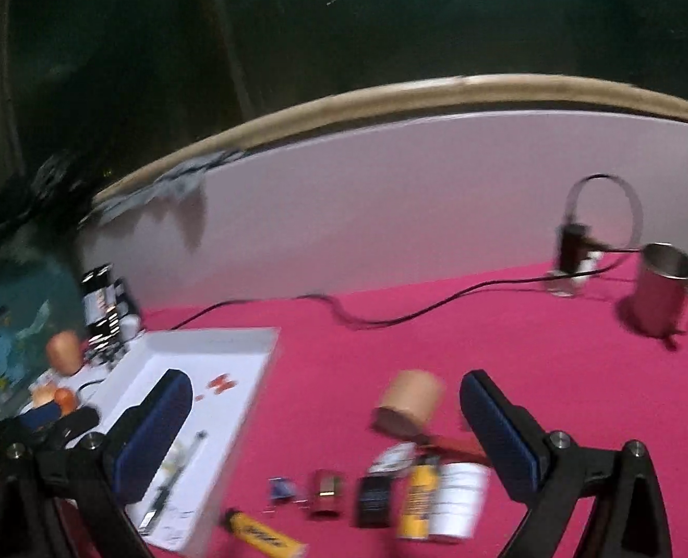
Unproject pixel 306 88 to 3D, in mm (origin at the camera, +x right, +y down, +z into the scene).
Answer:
(-69, -374, 549)

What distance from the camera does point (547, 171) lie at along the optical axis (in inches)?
16.47

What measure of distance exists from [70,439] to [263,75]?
0.636m

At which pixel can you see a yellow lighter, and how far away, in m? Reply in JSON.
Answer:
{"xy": [266, 535], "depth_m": 0.194}

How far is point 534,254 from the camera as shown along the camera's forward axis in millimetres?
482

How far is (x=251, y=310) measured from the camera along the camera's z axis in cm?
55.0

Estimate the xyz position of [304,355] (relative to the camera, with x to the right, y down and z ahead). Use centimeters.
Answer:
(-5.2, 10.2, 42.1)

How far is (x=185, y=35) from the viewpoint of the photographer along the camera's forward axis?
444 millimetres

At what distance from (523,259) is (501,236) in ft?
0.209

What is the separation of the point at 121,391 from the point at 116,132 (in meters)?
0.554

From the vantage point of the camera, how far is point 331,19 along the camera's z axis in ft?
1.600

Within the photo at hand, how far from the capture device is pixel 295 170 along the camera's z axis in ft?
1.511

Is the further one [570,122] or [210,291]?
[210,291]

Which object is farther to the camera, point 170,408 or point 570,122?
point 570,122

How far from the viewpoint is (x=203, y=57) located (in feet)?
1.533

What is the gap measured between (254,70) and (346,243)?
38.8 cm

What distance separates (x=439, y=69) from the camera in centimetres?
52.2

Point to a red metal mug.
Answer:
(660, 293)

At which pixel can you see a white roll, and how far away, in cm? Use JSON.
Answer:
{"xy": [457, 501], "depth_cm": 17.8}

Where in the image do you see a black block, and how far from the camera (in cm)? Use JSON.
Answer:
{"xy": [373, 501], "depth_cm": 20.7}

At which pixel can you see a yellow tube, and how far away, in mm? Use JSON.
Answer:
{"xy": [414, 501], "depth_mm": 204}

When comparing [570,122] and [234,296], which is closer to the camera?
[570,122]

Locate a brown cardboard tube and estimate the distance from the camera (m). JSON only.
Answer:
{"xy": [409, 403], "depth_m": 0.262}
